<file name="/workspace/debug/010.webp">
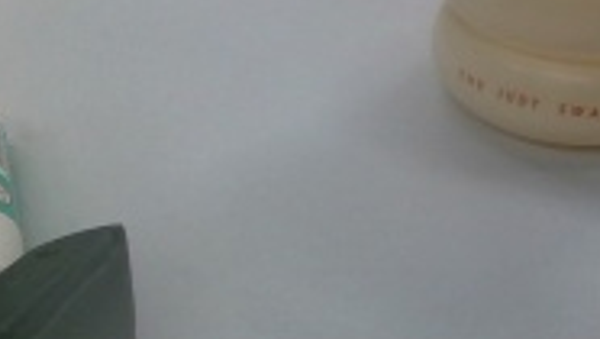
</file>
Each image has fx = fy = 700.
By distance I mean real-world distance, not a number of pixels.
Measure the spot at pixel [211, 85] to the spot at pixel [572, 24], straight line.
Best guess: 5.7 inches.

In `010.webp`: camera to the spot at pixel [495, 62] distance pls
It's roughly 8.6 inches from the lens.

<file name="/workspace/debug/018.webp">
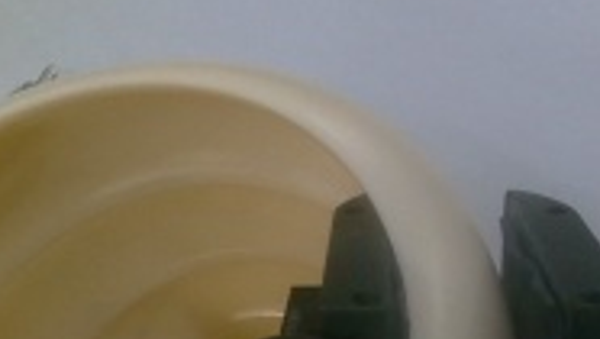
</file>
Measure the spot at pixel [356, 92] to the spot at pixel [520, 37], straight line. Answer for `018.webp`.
It's about 2.4 inches.

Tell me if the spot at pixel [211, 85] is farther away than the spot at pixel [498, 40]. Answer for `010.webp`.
yep

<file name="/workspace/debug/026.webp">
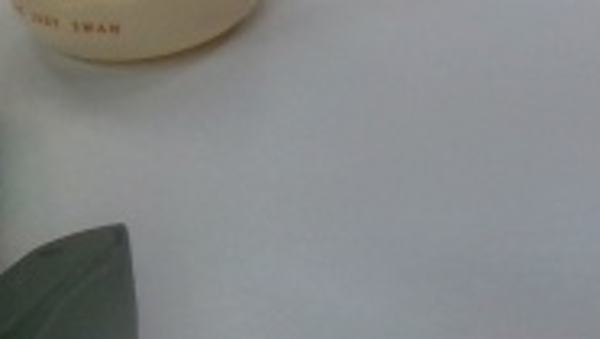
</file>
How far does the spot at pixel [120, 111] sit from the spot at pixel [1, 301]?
Somewhere around 7.5 inches.

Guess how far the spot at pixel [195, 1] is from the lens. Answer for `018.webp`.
Estimated at 10.8 inches.

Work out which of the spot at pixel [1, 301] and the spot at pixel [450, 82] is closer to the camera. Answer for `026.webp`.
The spot at pixel [1, 301] is closer.

